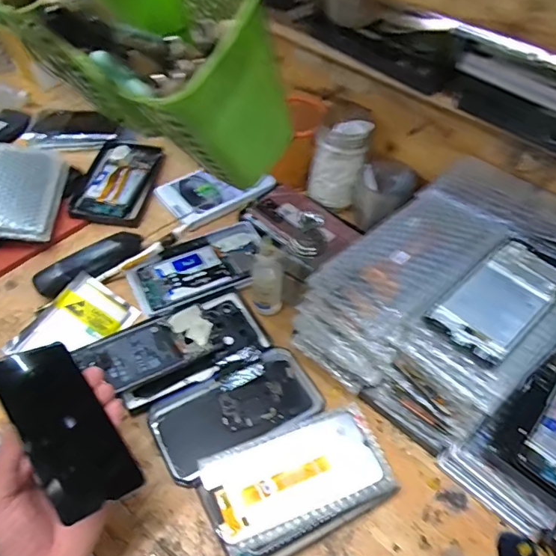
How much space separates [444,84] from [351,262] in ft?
0.664

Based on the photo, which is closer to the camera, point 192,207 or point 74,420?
point 74,420

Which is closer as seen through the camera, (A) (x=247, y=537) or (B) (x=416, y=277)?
(A) (x=247, y=537)

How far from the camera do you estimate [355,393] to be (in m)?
0.479

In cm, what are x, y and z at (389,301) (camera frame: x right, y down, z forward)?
(10.3, 2.4, 42.9)

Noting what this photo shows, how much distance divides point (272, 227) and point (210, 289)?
13.9cm

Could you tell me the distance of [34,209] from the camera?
2.026 ft

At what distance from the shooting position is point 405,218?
1.640 ft

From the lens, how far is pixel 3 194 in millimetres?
607

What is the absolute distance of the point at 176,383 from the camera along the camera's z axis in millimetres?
486

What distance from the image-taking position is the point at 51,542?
12.47 inches

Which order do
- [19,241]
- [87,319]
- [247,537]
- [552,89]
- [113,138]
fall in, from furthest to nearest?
1. [113,138]
2. [19,241]
3. [87,319]
4. [552,89]
5. [247,537]

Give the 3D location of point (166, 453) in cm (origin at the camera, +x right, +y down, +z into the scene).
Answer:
(-11.1, 17.6, 43.1)

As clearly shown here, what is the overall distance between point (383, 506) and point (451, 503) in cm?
6.7

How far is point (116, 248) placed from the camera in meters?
0.582

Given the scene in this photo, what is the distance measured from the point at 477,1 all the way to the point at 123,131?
26.43 inches

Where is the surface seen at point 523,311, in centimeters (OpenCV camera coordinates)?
(21.9, 3.3, 42.0)

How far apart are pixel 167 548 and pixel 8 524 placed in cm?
13.8

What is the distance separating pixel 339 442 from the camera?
16.70 inches

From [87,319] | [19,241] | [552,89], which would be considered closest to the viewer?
[552,89]

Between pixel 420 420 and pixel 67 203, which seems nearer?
pixel 420 420

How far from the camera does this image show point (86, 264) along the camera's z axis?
562mm

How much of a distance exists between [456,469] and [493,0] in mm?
401
